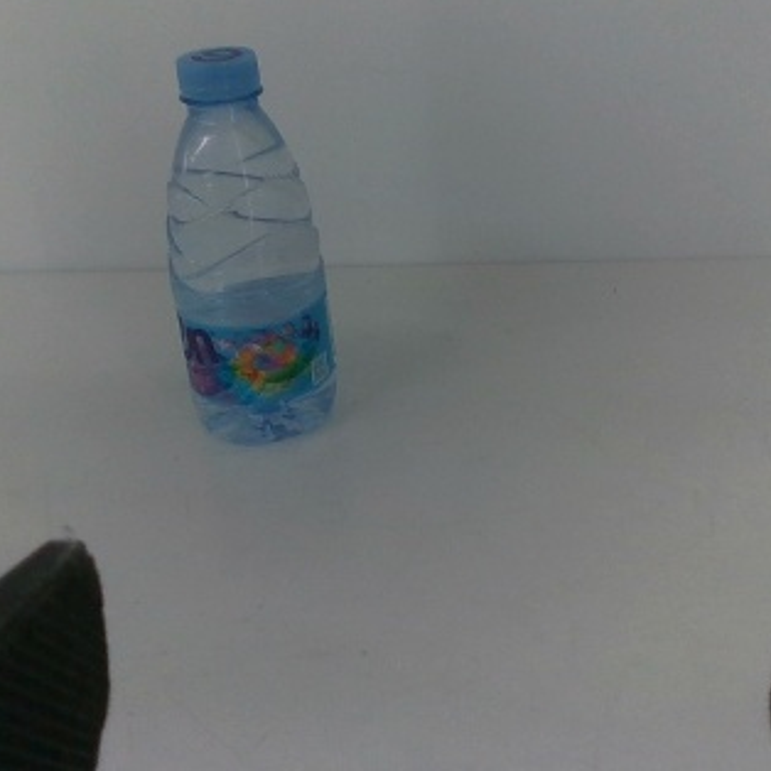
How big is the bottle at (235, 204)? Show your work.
Actual size: about 16.5 cm
Edges: (210, 51), (275, 441)
Size in the image = sqrt((275 - 210)^2 + (441 - 51)^2) = 395 px
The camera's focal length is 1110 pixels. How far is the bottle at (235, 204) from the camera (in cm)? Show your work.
Distance from the camera = focal length * actual size / size in the image = 1110 * 16.5 / 395 = 46.4 cm
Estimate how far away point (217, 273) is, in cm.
44.9
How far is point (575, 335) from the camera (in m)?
0.56
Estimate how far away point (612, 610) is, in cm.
37.6
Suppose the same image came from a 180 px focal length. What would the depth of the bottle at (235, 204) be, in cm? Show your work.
Distance from the camera = focal length * actual size / size in the image = 180 * 16.5 / 395 = 7.5 cm
